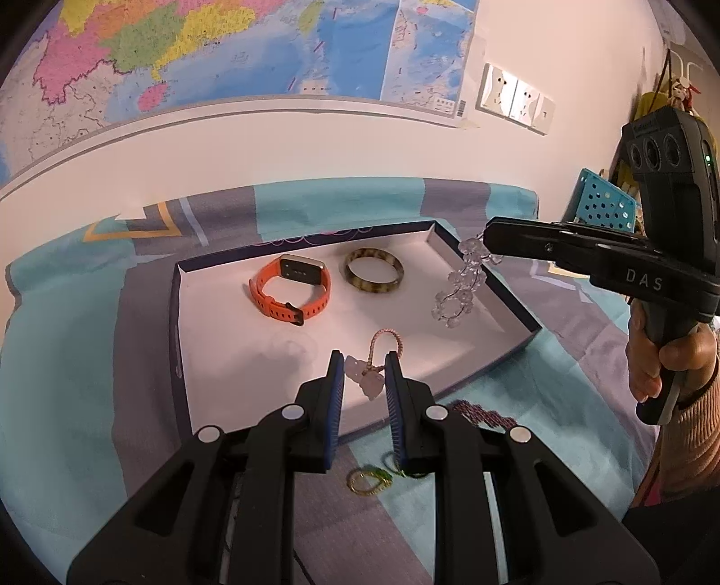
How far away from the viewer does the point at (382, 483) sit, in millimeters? 144 millimeters.
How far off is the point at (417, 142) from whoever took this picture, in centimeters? 36.4 centimeters.
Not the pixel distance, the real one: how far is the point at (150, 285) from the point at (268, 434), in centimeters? 24.6 centimeters.
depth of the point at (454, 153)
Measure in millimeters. 403 millimeters.
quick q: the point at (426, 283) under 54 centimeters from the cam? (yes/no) Yes.
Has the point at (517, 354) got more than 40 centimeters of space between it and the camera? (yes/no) No.
